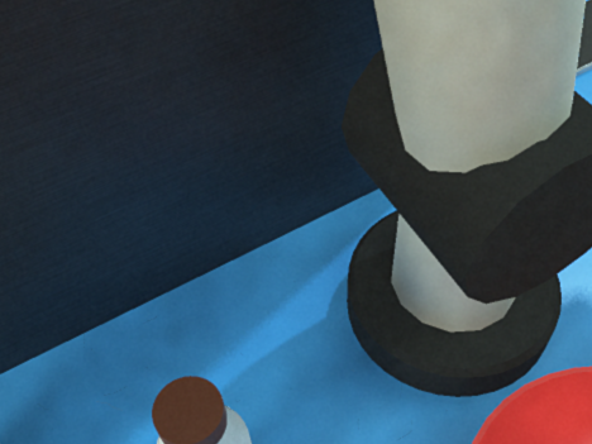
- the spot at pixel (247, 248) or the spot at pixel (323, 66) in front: spot at pixel (323, 66)
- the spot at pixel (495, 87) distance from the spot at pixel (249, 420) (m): 0.264
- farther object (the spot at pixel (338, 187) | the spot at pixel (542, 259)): spot at pixel (338, 187)
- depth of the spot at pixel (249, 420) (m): 0.432
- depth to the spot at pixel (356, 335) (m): 0.459
